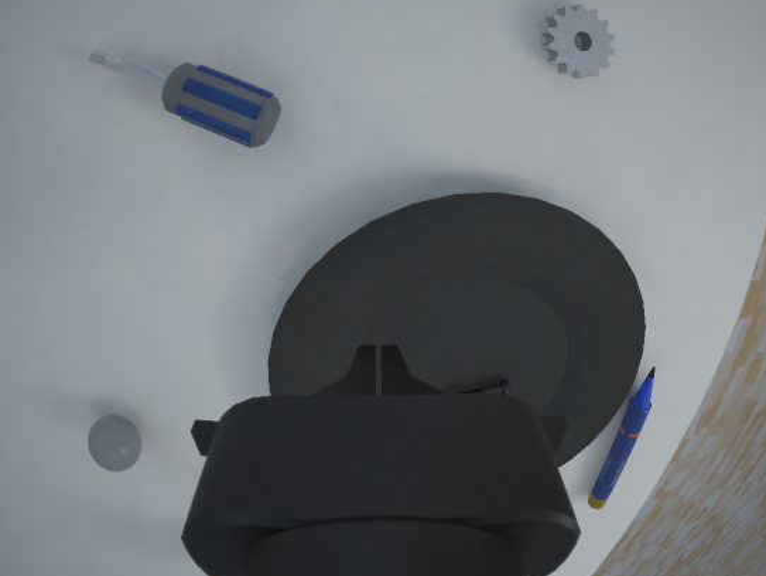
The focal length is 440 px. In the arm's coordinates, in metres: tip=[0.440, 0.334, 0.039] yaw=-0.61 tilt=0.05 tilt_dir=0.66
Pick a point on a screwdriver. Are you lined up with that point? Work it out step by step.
Screwdriver: pixel (207, 98)
Spot straight below the gripper: (375, 283)
Error right in the image ≈ -0.067 m
Error up in the image ≈ 0.090 m
Image right, in the arm's axes = (cos(yaw), sin(yaw)) = (cos(-0.61), sin(-0.61)) = (0.820, -0.573)
Image up, in the arm's axes = (-sin(yaw), cos(yaw)) = (0.573, 0.820)
Move = error right · image right + error up · image up = -0.067 · (0.820, -0.573) + 0.090 · (0.573, 0.820) = (-0.003, 0.112) m
Target = tip + move = (0.440, 0.334) + (-0.003, 0.112) = (0.437, 0.446) m
Length of the move = √((-0.003)² + 0.112²) = 0.112 m
Lined up (within 0.02 m)? 0.112 ≥ 0.02, so no
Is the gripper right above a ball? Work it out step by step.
Ball: pixel (115, 443)
Spot straight below the gripper: (375, 283)
Error right in the image ≈ -0.169 m
Error up in the image ≈ -0.100 m
Image right, in the arm's axes = (cos(yaw), sin(yaw)) = (cos(-0.61), sin(-0.61)) = (0.820, -0.573)
Image up, in the arm's axes = (-sin(yaw), cos(yaw)) = (0.573, 0.820)
Move = error right · image right + error up · image up = -0.169 · (0.820, -0.573) + (-0.100) · (0.573, 0.820) = (-0.196, 0.015) m
Target = tip + move = (0.440, 0.334) + (-0.196, 0.015) = (0.244, 0.349) m
Length of the move = √((-0.196)² + 0.015²) = 0.197 m
Lined up (within 0.02 m)? 0.197 ≥ 0.02, so no
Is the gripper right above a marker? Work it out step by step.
Marker: pixel (623, 443)
Spot straight below the gripper: (375, 283)
Error right in the image ≈ 0.175 m
Error up in the image ≈ -0.129 m
Image right, in the arm's axes = (cos(yaw), sin(yaw)) = (cos(-0.61), sin(-0.61)) = (0.820, -0.573)
Image up, in the arm's axes = (-sin(yaw), cos(yaw)) = (0.573, 0.820)
Move = error right · image right + error up · image up = 0.175 · (0.820, -0.573) + (-0.129) · (0.573, 0.820) = (0.070, -0.206) m
Target = tip + move = (0.440, 0.334) + (0.070, -0.206) = (0.510, 0.128) m
Length of the move = √(0.070² + (-0.206)²) = 0.218 m
Lined up (within 0.02 m)? 0.218 ≥ 0.02, so no
